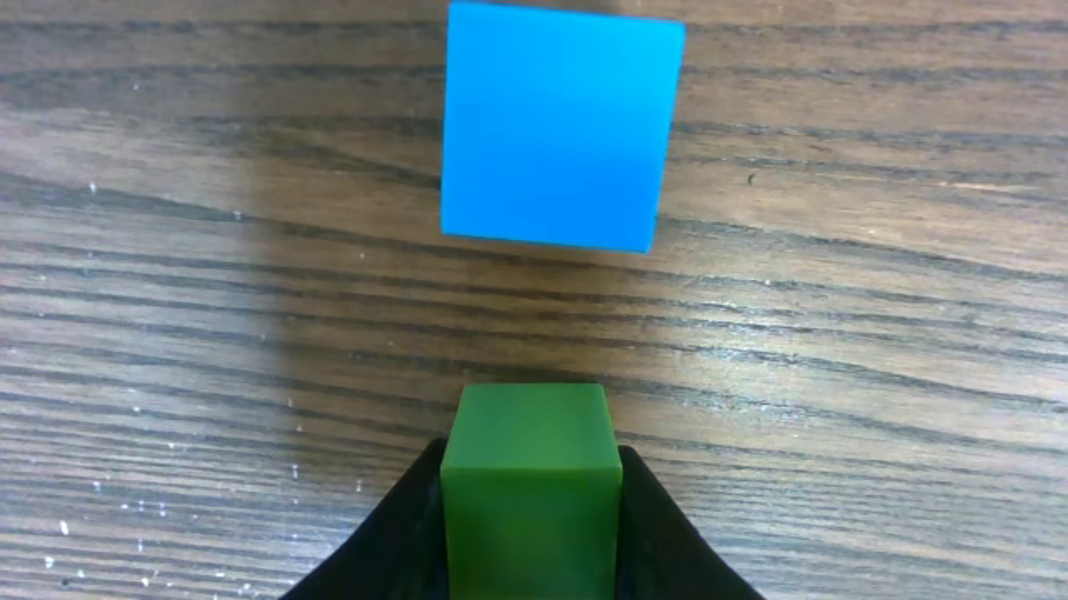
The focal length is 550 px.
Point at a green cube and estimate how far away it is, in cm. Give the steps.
Position in the image: (531, 469)
Endpoints: (443, 491), (619, 491)
Size in pixels = 619 - 443 = 176 px
Physical size ≈ 2.6 cm
Depth = focal length · physical size / size in pixels = 550 · 2.6 / 176 = 8.1 cm
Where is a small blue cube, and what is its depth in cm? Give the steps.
Position in the image: (561, 77)
Endpoints: (446, 117), (668, 138)
Size in pixels = √((668 - 446)² + (138 - 117)²) = 223 px
Physical size ≈ 2.7 cm
Depth = focal length · physical size / size in pixels = 550 · 2.7 / 223 = 6.7 cm
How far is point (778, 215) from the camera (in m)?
0.09
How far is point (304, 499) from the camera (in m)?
0.11
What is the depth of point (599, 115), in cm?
6.6
